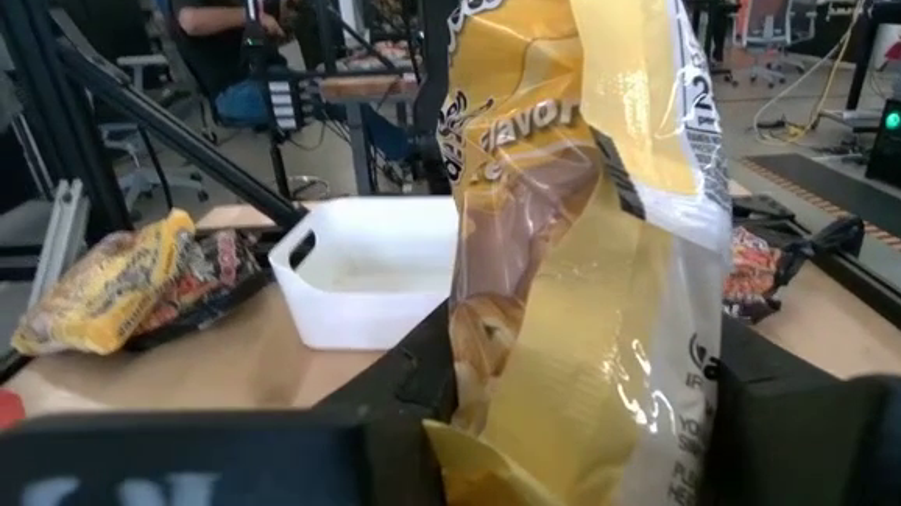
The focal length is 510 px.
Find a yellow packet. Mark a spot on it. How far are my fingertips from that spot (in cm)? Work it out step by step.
Where the fingertips would meet: at (546, 309), depth: about 10.9 cm
Yellow packet: at (580, 131), depth: about 8.2 cm
Forward = object depth - fingertip depth = 8.2 - 10.9 = -2.7 cm
Right of the fingertips: about 0.3 cm
Down from the fingertips: about -3.3 cm
Straight-line distance = sqrt(forward^2 + right^2 + down^2) = sqrt((-2.7)^2 + 0.3^2 + (-3.3)^2) = 4.3 cm
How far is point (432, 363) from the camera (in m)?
0.07
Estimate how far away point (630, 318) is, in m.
0.07
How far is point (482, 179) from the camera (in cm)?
8.9
